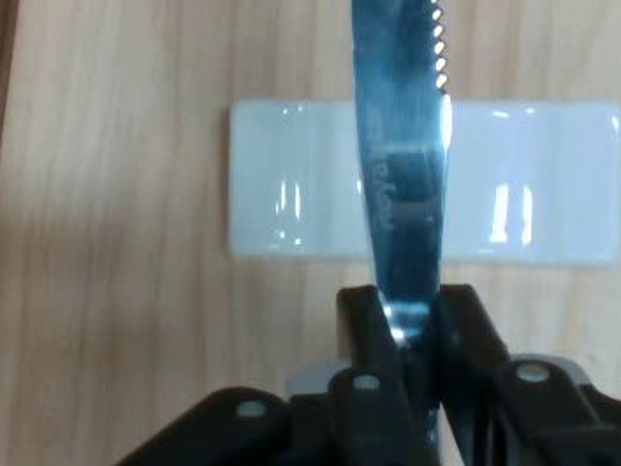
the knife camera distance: 7.2 in
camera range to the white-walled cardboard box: Not in view
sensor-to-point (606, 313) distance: 11.3 in
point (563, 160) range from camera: 10.9 in
